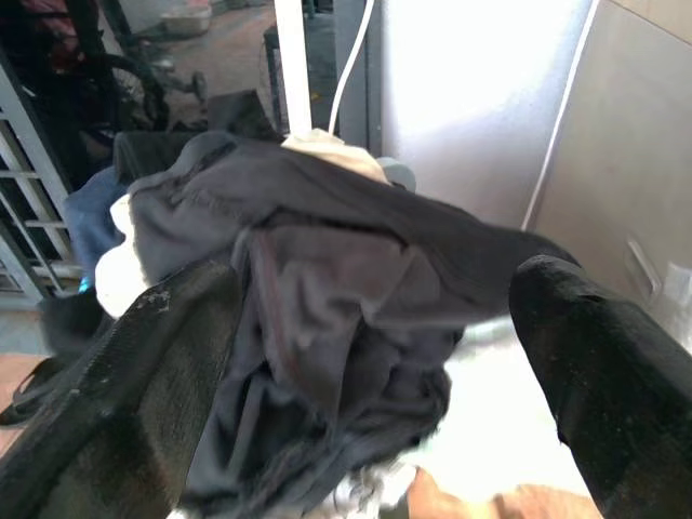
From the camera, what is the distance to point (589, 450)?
73 millimetres

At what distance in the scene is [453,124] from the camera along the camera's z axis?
781 millimetres

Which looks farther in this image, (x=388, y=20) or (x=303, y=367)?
(x=388, y=20)

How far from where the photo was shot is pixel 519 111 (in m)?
0.759

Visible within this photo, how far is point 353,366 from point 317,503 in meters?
0.089

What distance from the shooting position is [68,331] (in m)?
0.285

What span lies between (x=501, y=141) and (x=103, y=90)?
81.6 centimetres

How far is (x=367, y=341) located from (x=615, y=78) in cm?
49.4

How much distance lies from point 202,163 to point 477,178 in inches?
25.73

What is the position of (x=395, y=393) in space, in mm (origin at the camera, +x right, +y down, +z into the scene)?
(28, 82, 272)

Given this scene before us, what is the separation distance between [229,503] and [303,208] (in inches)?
6.88

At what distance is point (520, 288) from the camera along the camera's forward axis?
3.87 inches

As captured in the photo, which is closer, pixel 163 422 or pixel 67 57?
pixel 163 422

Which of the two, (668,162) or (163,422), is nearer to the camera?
(163,422)

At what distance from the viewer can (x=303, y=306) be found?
23.1 cm

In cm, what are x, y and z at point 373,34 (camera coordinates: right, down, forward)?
(3.6, -34.4, 67.4)

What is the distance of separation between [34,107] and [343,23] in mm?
623

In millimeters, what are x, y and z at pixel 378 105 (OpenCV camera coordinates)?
(49, -262, 754)

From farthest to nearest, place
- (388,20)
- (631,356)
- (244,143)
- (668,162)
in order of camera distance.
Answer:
(388,20) → (668,162) → (244,143) → (631,356)

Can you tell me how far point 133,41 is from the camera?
34.48 inches

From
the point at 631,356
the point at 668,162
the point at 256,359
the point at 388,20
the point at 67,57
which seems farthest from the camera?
the point at 67,57

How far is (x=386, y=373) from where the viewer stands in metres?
0.262

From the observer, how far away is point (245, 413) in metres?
0.243
